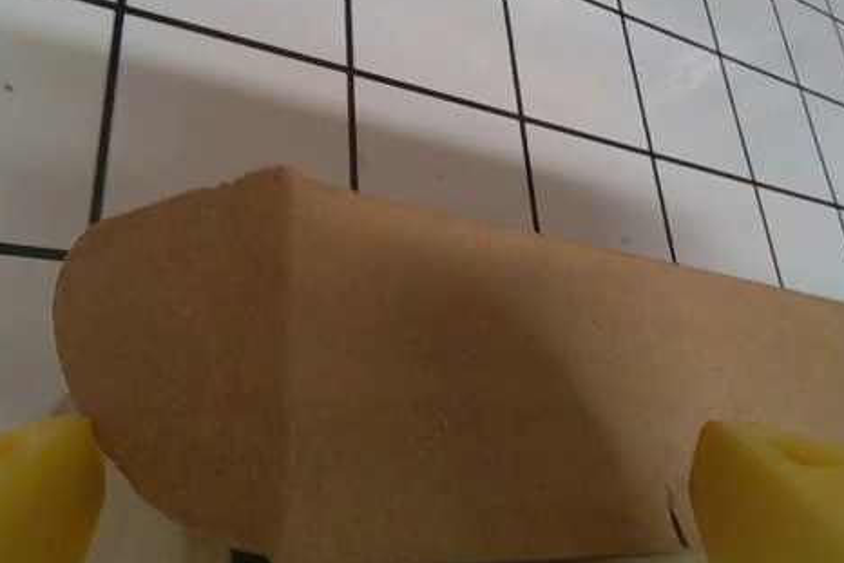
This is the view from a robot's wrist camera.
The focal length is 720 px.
For the cardboard at column 343, row 381, give the up-or-down offset from the gripper's boresight in the wrist image. [centimetres] Just the number. Count up as positive.
Answer: 1.3
For alignment with the cardboard at column 343, row 381, what lateral step should the arm take? [centimetres] Just the number. Count right as positive.
Answer: -0.7
